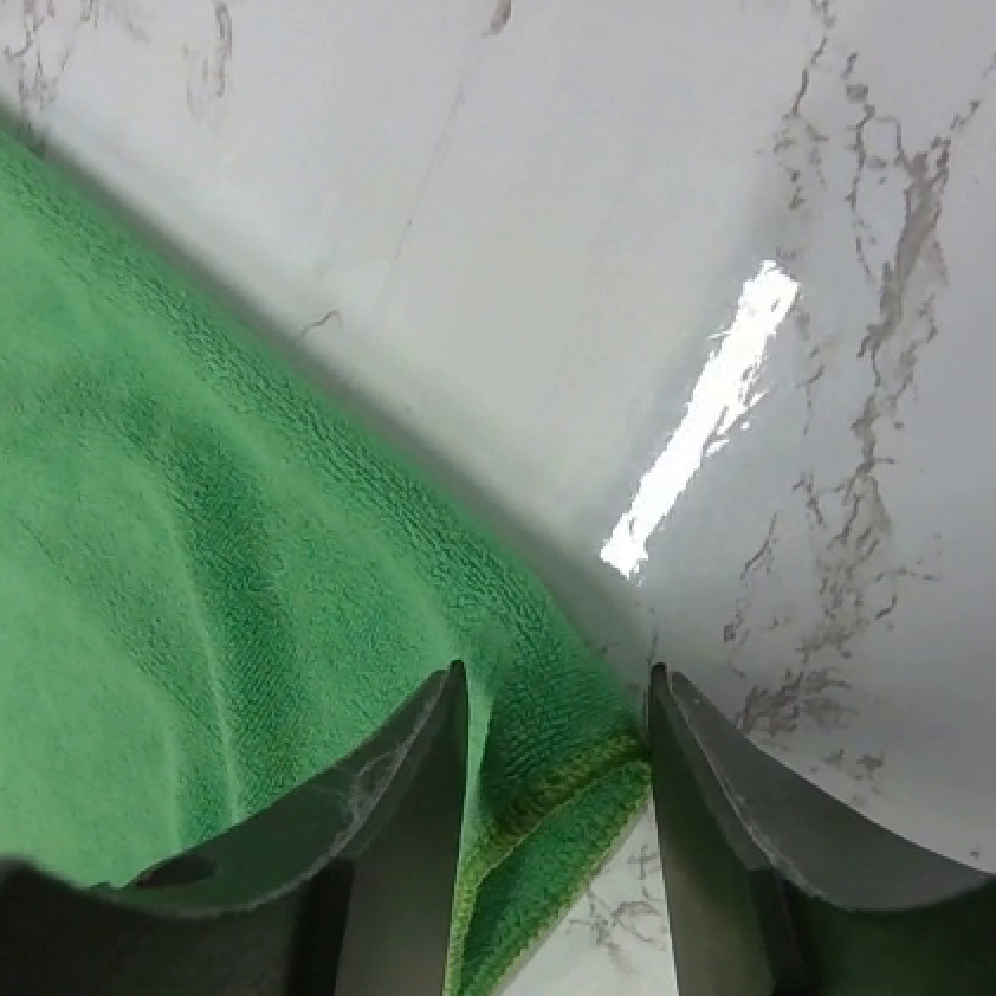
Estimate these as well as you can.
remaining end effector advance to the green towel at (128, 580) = 5.5 cm
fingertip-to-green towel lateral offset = Left by 9.9 cm
